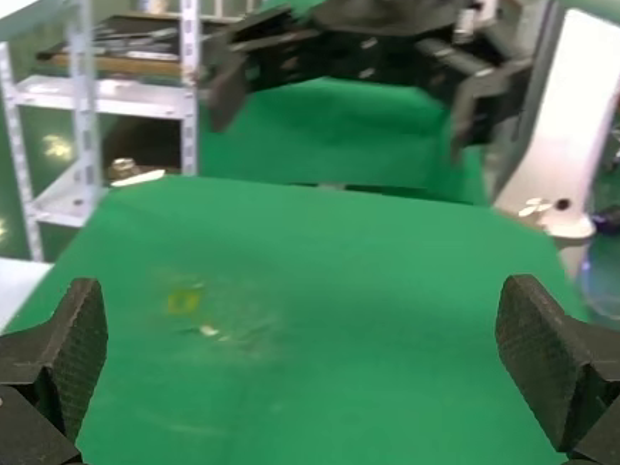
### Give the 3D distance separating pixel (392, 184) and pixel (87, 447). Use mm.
Approx. 1093 mm.

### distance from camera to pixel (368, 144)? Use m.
Approx. 1.411 m.

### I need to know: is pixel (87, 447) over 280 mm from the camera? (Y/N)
Y.

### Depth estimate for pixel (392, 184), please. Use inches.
Approx. 57.6 in.

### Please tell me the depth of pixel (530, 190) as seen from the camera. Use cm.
Approx. 198.9 cm.

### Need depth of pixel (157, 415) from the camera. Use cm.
Approx. 50.7 cm.

